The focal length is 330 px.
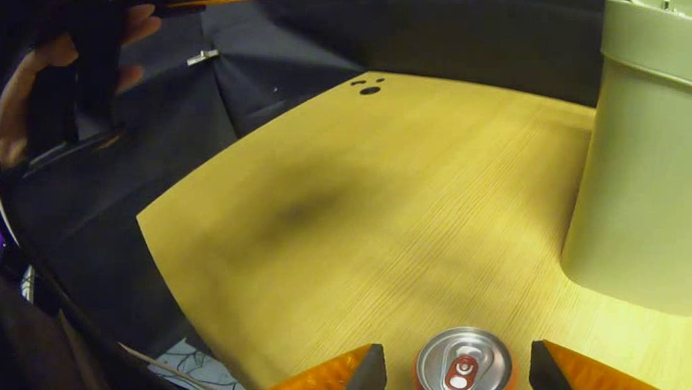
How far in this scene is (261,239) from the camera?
460 mm

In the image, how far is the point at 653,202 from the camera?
15.0 centimetres

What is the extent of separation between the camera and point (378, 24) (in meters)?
0.73

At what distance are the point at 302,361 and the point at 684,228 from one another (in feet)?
1.21

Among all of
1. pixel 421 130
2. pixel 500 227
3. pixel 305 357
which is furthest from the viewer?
pixel 421 130

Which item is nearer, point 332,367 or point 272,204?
point 332,367

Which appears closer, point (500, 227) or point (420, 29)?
point (500, 227)

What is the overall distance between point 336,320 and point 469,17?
0.66m

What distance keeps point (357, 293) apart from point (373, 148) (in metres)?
0.32

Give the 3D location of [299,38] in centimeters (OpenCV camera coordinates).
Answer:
(-18.8, -55.4, 92.5)

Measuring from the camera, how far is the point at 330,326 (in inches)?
12.34

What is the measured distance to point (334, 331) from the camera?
308mm

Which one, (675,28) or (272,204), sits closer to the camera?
(675,28)

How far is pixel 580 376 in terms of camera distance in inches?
3.12

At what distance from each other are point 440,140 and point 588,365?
49.8 cm

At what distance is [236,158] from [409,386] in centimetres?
62.5

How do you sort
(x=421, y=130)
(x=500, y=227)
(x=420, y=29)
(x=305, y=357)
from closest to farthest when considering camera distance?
(x=305, y=357)
(x=500, y=227)
(x=421, y=130)
(x=420, y=29)

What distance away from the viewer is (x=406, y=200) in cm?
43.9

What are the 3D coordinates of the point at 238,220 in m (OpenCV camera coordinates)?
(-0.180, 0.042, 0.516)

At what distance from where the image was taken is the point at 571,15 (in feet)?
1.26

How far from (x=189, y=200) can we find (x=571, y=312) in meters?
0.69

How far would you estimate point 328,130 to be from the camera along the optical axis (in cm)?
68.4

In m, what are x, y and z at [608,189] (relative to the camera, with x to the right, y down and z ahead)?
(0.185, -0.008, 0.177)
